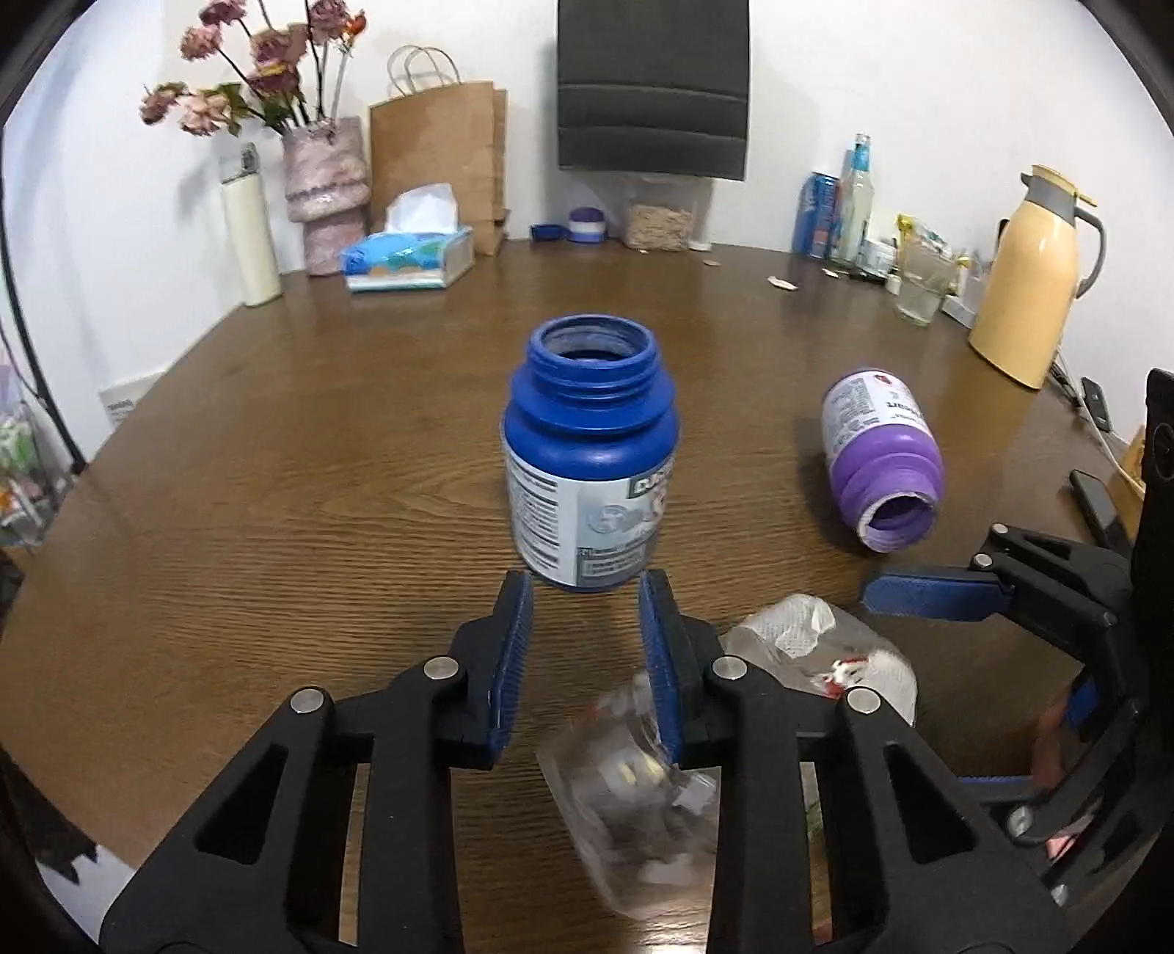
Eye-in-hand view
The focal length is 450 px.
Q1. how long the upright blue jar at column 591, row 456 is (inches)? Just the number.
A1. 4.1

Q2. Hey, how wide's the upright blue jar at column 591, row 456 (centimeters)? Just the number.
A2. 5.8

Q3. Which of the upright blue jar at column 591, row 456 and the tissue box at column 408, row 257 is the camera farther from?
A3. tissue box

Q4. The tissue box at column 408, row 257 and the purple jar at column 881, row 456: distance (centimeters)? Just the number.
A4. 47.7

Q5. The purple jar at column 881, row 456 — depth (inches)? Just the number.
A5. 6.8

